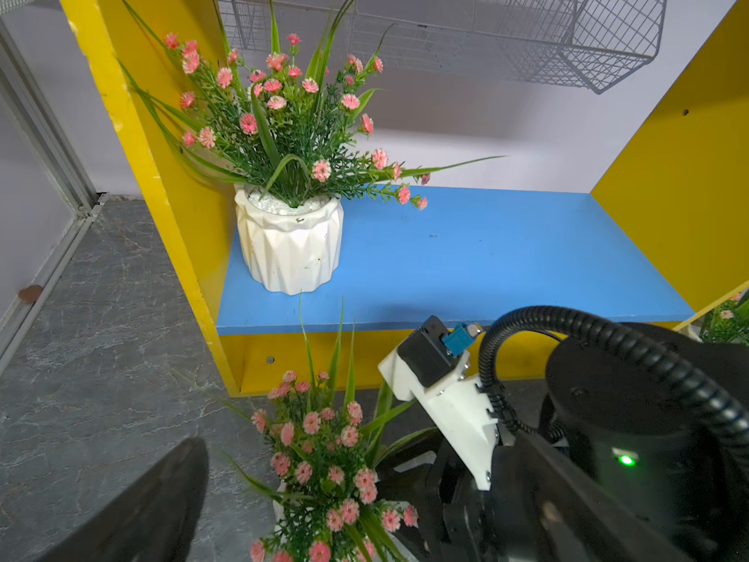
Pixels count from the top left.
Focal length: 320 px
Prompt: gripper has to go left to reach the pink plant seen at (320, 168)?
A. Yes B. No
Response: A. Yes

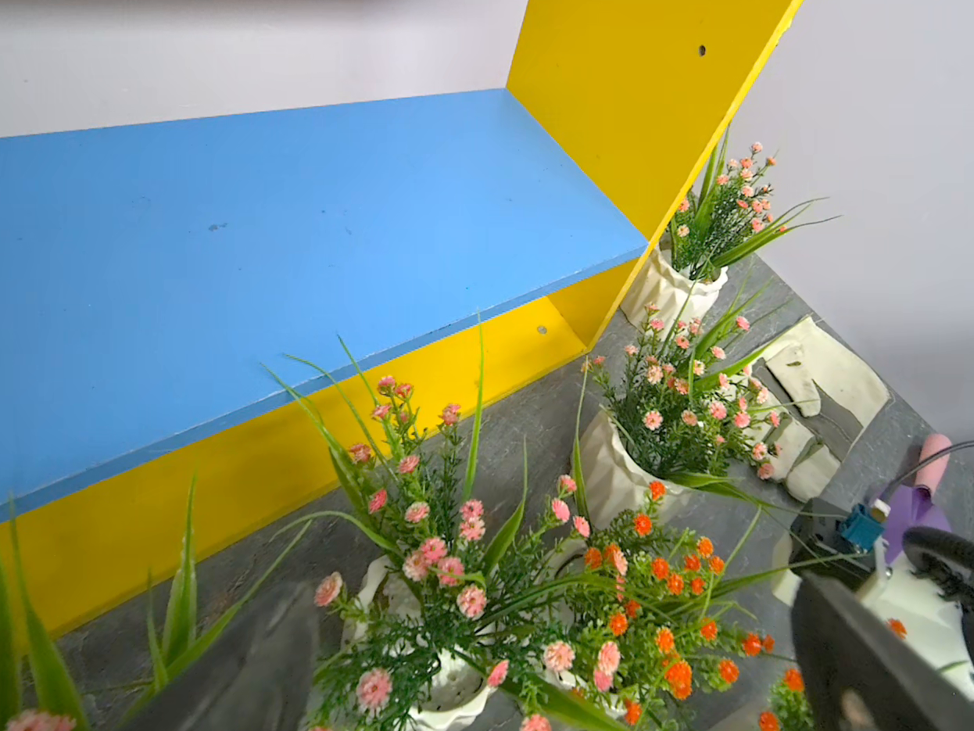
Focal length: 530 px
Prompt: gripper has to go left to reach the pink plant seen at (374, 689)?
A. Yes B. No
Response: A. Yes

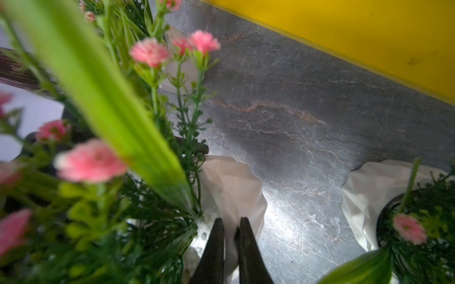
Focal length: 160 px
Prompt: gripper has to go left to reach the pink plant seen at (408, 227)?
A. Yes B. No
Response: B. No

